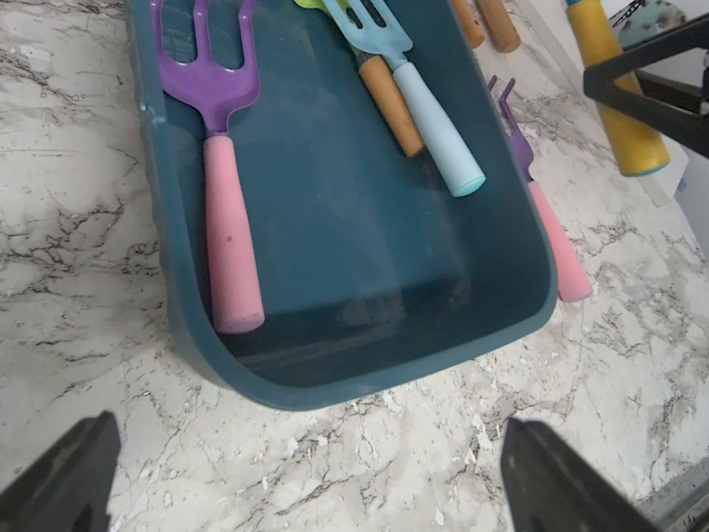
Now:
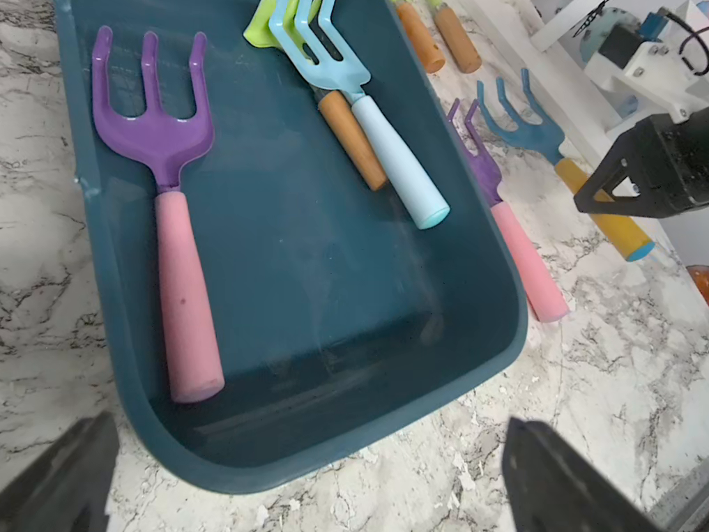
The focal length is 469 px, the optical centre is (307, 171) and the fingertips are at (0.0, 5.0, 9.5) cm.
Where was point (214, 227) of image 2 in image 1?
[256, 176]
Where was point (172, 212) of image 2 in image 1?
[220, 155]
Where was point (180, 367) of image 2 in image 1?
[224, 299]
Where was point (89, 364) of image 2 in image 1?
[139, 289]
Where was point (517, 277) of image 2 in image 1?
[549, 249]
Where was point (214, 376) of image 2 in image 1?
[255, 310]
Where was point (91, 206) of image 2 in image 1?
[157, 134]
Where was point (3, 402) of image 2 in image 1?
[61, 315]
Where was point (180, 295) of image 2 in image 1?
[226, 233]
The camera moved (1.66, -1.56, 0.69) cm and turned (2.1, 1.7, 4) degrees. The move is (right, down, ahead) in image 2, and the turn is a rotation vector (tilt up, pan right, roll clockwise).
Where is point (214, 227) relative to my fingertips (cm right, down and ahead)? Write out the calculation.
Match in image 1: (256, 176)
Lens distortion: small, but non-square pixels can throw off triangulation
Depth by eye ≈ 28.3 cm
Right of the camera ≈ -5.6 cm
Down from the camera ≈ 3.1 cm
Offset = (right, down, depth) − fingertips = (-5.6, 3.1, 28.3) − (0.0, 5.0, 9.5) = (-5.6, -1.9, 18.8) cm
Between the fingers? no
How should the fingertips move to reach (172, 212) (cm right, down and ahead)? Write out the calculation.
Match in image 1: (220, 155)
Lens distortion: small
With the camera's turn undone = (220, 155) rotated by (-2.1, -1.7, -4) degrees = (205, 179)
Disparity in x = 205 − 172 = 33 px
Pixels from centre = 205 − 307 = -102 px
Depth = (focal length × move right − pixels from centre × move ahead) ÷ disparity = (469 × 1.66 − (-102) × 0.69) ÷ 33 = (778.54 − (-70.38)) ÷ 33 = 848.92 ÷ 33 = 25.7 cm
Right of the camera = (x − centre x) × depth ÷ focal length = (172 − 307) × 25.7 ÷ 469 = -7.4 cm
Down from the camera = (y − centre y) × depth ÷ focal length = (212 − 171) × 25.7 ÷ 469 = 2.2 cm
Offset = (right, down, depth) − fingertips = (-7.4, 2.2, 25.7) − (0.0, 5.0, 9.5) = (-7.4, -2.8, 16.2) cm
Between the fingers? no
